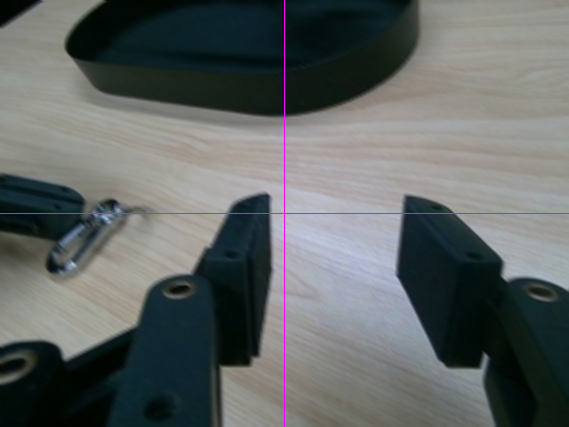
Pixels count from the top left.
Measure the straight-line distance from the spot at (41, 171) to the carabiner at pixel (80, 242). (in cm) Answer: 9.7
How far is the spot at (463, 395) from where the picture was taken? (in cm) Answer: 11.7
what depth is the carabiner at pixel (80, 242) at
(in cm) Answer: 20.8
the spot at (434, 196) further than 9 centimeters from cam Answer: Yes.
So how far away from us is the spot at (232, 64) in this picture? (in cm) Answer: 28.5
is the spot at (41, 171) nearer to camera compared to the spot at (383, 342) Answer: No.
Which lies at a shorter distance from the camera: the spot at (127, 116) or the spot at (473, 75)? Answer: spot at (473, 75)
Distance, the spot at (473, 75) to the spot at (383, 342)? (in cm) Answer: 15.8
